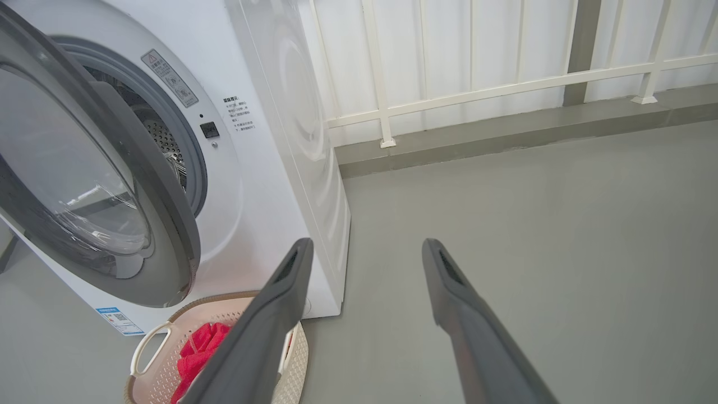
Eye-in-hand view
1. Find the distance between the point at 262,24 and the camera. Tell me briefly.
The range from the camera to the point at 262,24 is 421 millimetres.
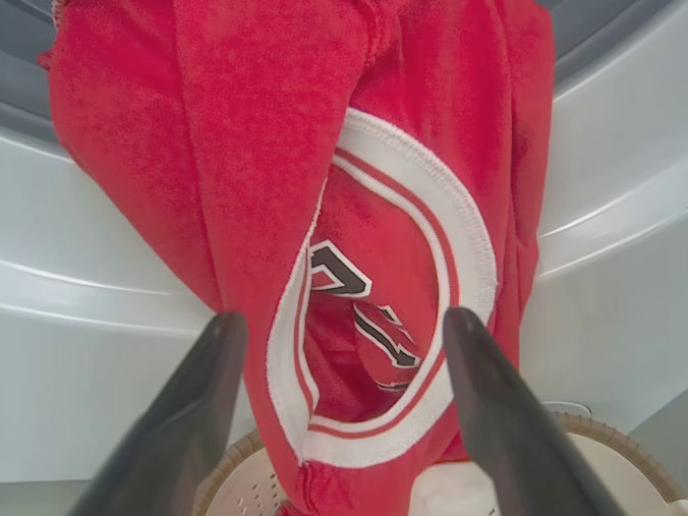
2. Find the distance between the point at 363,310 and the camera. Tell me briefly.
The range from the camera to the point at 363,310 is 197 millimetres.
